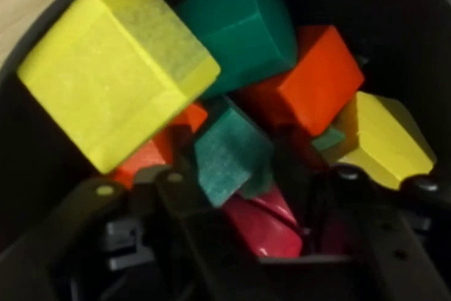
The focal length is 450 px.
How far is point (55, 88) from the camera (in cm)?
12.8
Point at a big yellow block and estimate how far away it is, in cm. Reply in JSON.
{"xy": [117, 67], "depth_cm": 12.0}
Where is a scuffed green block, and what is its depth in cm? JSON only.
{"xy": [234, 14], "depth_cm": 13.4}
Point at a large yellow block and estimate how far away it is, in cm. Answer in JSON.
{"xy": [385, 147], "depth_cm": 14.9}
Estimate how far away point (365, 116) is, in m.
0.152
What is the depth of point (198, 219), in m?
0.098
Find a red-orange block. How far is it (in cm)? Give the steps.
Pixel: (299, 98)
Edges: (266, 127), (345, 44)
Apparent size = √((345 - 266)² + (127 - 44)²) = 115 px
Real size ≈ 3.9 cm
Depth = focal length · real size / apparent size = 450 · 3.9 / 115 = 15.3 cm
